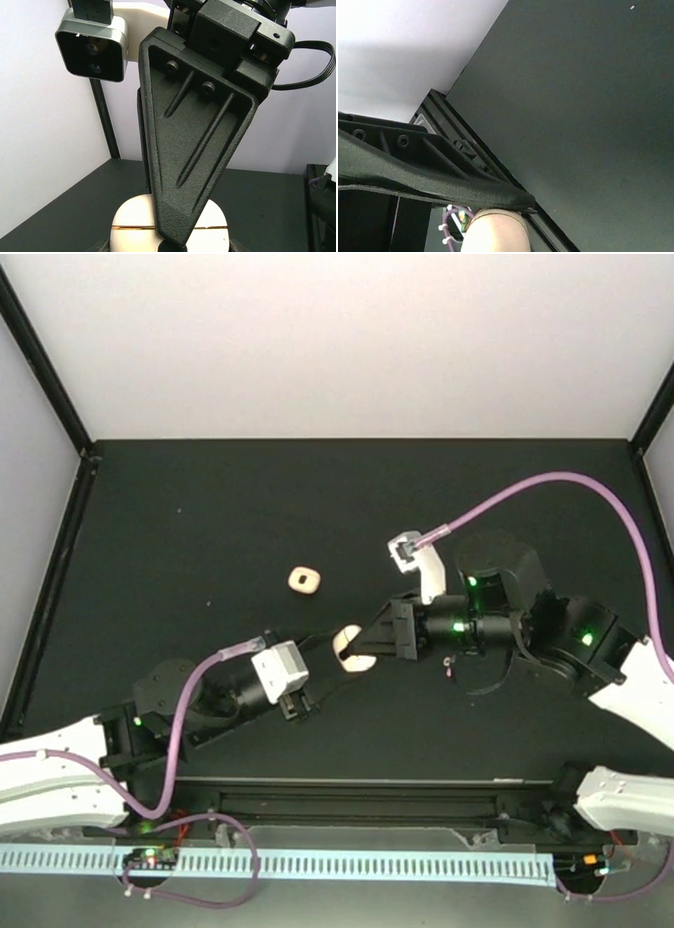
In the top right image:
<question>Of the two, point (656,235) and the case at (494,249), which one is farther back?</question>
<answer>Point (656,235)</answer>
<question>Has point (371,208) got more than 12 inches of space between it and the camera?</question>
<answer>No</answer>
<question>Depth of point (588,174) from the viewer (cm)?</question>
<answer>44.1 centimetres</answer>
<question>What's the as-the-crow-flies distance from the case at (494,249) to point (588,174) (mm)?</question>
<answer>354 millimetres</answer>
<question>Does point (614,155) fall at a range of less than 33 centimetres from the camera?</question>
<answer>No</answer>
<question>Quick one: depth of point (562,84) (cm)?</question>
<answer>51.7 centimetres</answer>
